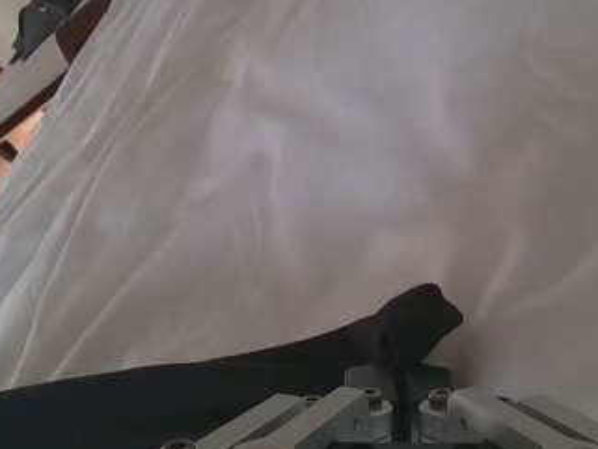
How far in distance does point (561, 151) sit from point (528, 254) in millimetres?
43

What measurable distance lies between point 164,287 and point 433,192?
0.160 metres

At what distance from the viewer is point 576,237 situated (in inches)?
8.59

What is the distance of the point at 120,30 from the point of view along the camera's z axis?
35.15 inches

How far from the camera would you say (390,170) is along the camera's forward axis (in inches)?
12.17

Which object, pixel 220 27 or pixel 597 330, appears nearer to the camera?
pixel 597 330

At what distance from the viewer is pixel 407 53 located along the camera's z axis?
0.348m

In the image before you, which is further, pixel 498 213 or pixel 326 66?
pixel 326 66

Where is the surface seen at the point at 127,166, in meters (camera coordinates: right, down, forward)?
(-0.114, -0.039, 0.502)

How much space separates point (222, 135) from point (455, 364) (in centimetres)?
25.2

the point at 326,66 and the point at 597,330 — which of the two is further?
the point at 326,66

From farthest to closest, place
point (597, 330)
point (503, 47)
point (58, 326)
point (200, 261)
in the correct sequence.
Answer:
point (58, 326) → point (200, 261) → point (503, 47) → point (597, 330)

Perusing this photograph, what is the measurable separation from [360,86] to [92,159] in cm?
28.6

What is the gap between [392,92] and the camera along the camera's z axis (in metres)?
0.339

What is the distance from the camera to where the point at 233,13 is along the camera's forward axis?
0.569 meters

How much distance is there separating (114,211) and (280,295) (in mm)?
193

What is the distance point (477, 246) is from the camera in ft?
0.811

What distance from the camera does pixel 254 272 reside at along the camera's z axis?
33.6cm

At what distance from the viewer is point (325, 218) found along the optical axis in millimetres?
321

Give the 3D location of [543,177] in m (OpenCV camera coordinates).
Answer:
(0.084, -0.016, 0.246)

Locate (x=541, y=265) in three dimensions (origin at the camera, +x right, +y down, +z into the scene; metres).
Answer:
(0.075, 0.013, 0.221)

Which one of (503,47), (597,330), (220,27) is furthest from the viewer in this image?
(220,27)

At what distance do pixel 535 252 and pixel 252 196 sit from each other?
17.9cm
